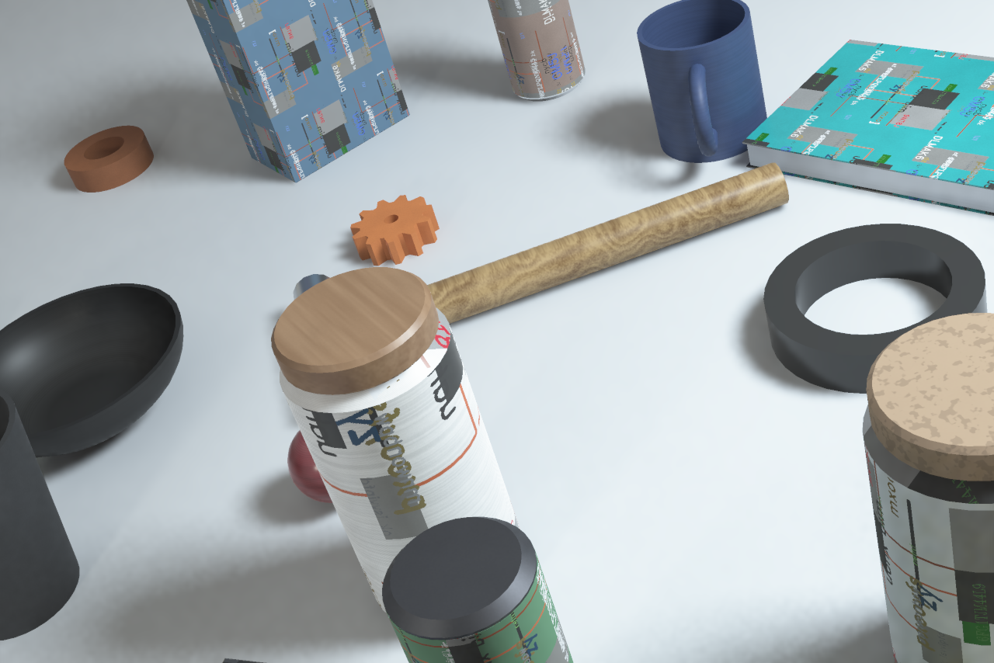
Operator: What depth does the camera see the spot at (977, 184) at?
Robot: It's about 0.762 m away.
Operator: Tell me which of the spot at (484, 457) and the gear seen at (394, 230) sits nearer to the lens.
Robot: Looks like the spot at (484, 457).
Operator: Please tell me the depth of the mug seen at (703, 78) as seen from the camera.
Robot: Roughly 0.826 m.
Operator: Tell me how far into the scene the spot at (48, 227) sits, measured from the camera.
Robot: Estimated at 1.038 m.
